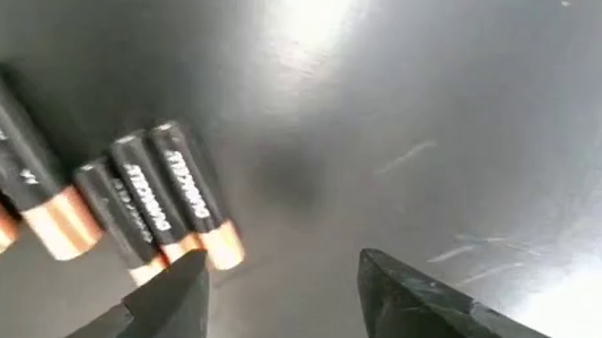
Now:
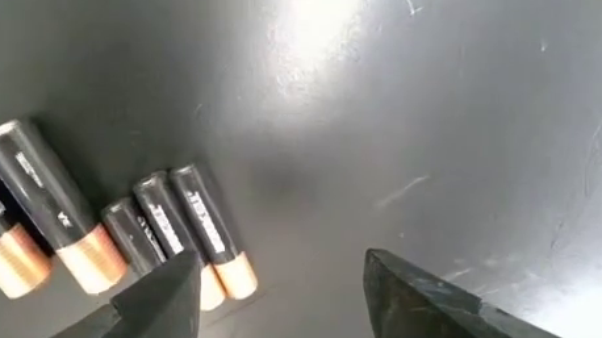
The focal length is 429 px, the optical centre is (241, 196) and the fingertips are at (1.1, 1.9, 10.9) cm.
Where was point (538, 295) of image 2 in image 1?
[541, 274]
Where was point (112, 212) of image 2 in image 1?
[83, 172]
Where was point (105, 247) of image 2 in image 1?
[78, 211]
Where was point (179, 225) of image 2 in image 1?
[158, 188]
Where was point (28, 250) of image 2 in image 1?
out of view
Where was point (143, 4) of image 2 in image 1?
out of view
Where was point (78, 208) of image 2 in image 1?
[46, 166]
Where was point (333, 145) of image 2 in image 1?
[331, 118]
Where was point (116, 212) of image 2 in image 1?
[88, 172]
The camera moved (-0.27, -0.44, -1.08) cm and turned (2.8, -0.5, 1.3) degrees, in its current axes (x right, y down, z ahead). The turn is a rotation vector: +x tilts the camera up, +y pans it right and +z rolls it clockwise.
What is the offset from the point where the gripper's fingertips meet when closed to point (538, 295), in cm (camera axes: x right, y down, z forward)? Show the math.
In image 1: (541, 274)
Lens distortion: small
Corrected for the turn = (541, 274) rotated by (-2.8, 0.5, -1.3) degrees = (552, 289)
Parallax in x = 552 - 538 = 14 px
Pixels from centre = 552 - 241 = 311 px
Depth = (focal length × move right - pixels from centre × move ahead) / parallax = (429 × (-0.27) - 311 × (-1.08)) / 14 = (-115.83 - (-335.88)) / 14 = 220.05 / 14 = 15.7 cm
Right of the camera ≈ 11.0 cm
Down from the camera ≈ 3.7 cm
Offset = (right, down, depth) - fingertips = (11.0, 3.7, 15.7) - (1.1, 1.9, 10.9) = (9.9, 1.8, 4.8) cm
If I closed now, would that point be between the fingertips? no
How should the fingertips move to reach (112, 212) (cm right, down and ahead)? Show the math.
In image 1: (83, 172)
Lens distortion: small
Corrected for the turn = (83, 172) rotated by (-2.8, 0.5, -1.3) degrees = (87, 197)
Parallax in x = 87 - 112 = -25 px
Pixels from centre = 87 - 241 = -154 px
Depth = (focal length × move right - pixels from centre × move ahead) / parallax = (429 × (-0.27) - (-154) × (-1.08)) / (-25) = (-115.83 - 166.32) / (-25) = -282.15 / (-25) = 11.3 cm
Right of the camera = (x - centre x) × depth / focal length = (112 - 241) × 11.3 / 429 = -3.4 cm
Down from the camera = (y - centre y) × depth / focal length = (212 - 196) × 11.3 / 429 = 0.4 cm
Offset = (right, down, depth) - fingertips = (-3.4, 0.4, 11.3) - (1.1, 1.9, 10.9) = (-4.5, -1.5, 0.4) cm
If I closed now, would that point be between the fingertips? maybe
